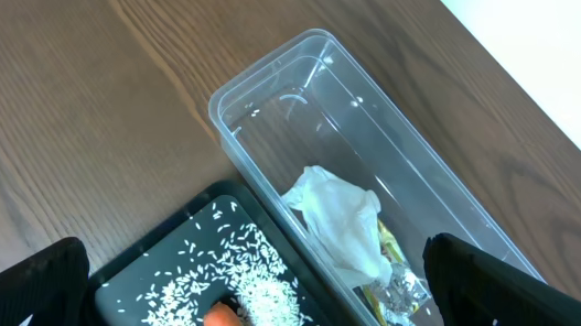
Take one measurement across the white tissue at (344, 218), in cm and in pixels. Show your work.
Real size ≈ 13.0 cm
Endpoints: (304, 168), (389, 276)
Apparent size = √((389 − 304)² + (276 − 168)²) = 137 px
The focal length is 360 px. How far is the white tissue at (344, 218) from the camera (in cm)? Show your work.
Distance from the camera = focal length × real size / apparent size = 360 × 13.0 / 137 = 34.2 cm
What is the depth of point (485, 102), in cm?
44.1
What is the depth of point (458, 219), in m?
0.332
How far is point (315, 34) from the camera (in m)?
0.335
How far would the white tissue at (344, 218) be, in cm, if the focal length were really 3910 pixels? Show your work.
Distance from the camera = focal length × real size / apparent size = 3910 × 13.0 / 137 = 371.0 cm
